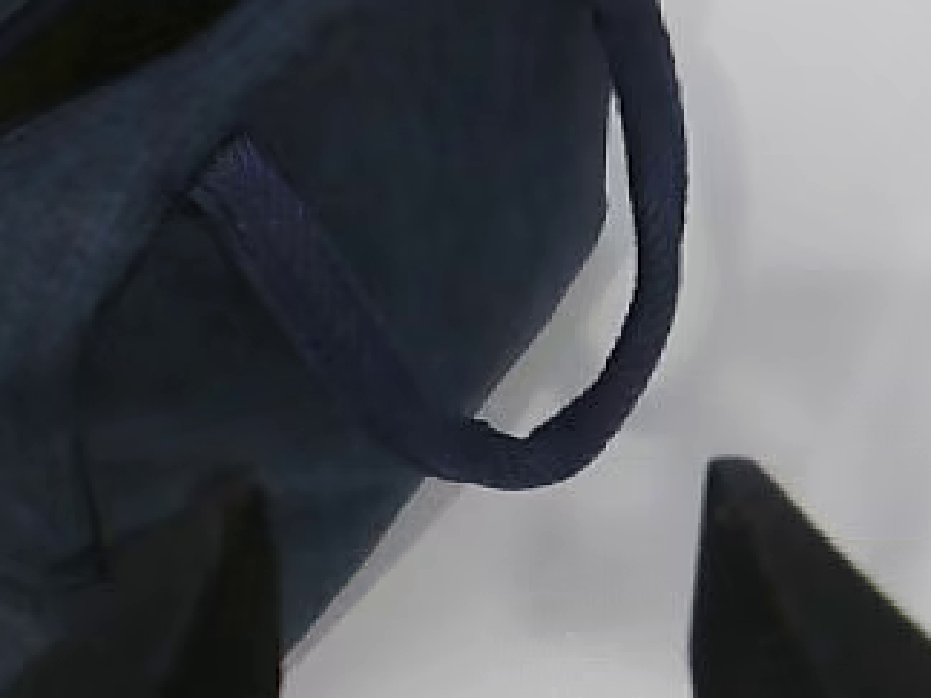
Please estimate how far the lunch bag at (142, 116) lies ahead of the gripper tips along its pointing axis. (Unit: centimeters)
14.1cm.
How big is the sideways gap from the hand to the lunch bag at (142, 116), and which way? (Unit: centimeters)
Left by 5.6cm.
